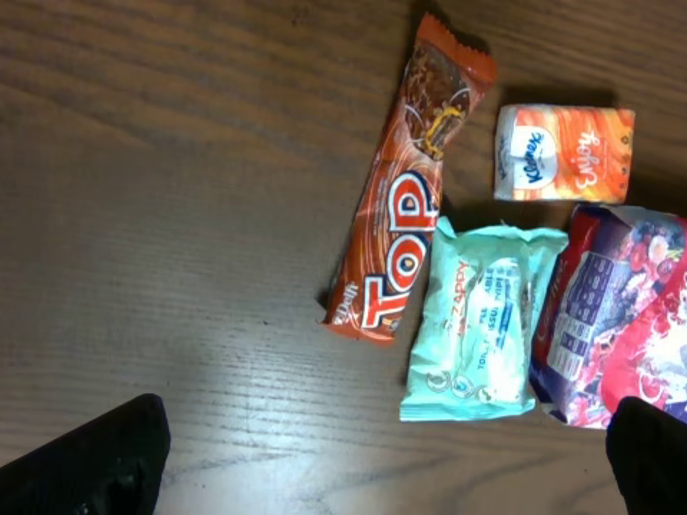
What's the as-the-crow-flies distance from the point at (40,427) to the point at (100,118)?
Options: 26 centimetres | 12 centimetres | 37 centimetres | 18 centimetres
Answer: 18 centimetres
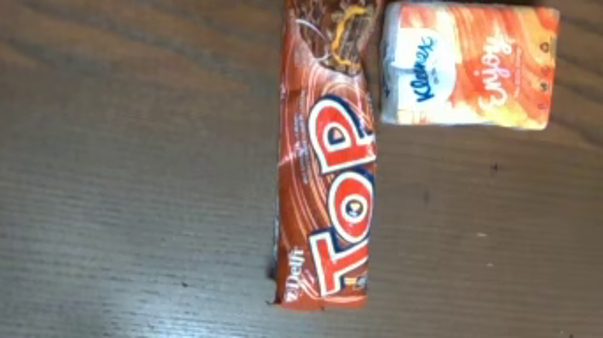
What's the as-the-crow-flies distance from the point at (274,7) to the point at (97,39)?
Options: 8 centimetres | 1 centimetre | 4 centimetres | 2 centimetres
Answer: 8 centimetres
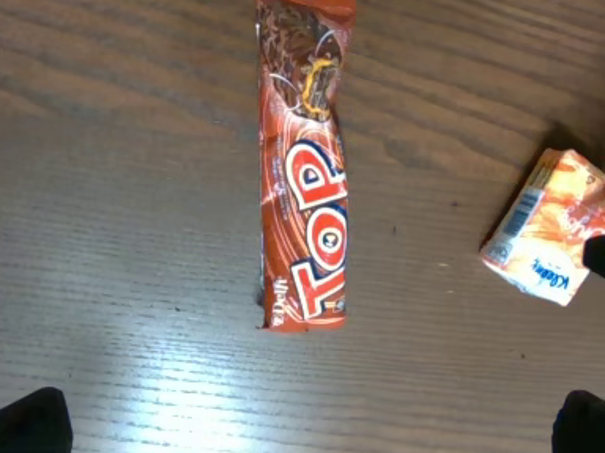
What's the as-the-crow-flies distance from the point at (498,389) to the point at (360,232)?
Options: 25 centimetres | 14 centimetres
Answer: 14 centimetres
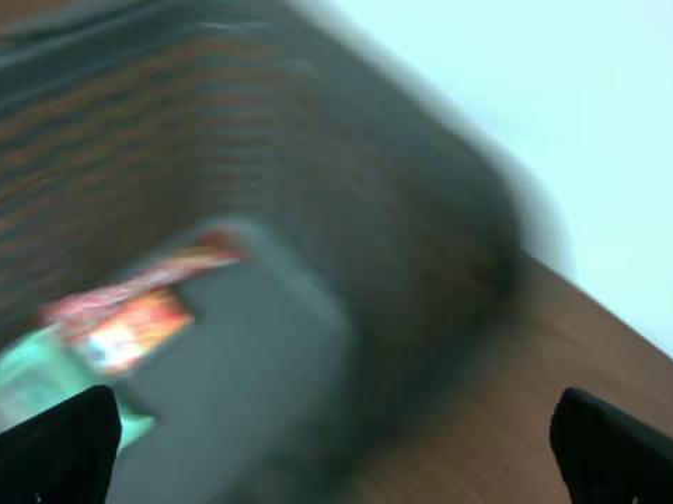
What's the as-the-crow-flies distance from the point at (647,233) to the point at (136,381)?
Options: 77 centimetres | 21 centimetres | 33 centimetres | 50 centimetres
Answer: 50 centimetres
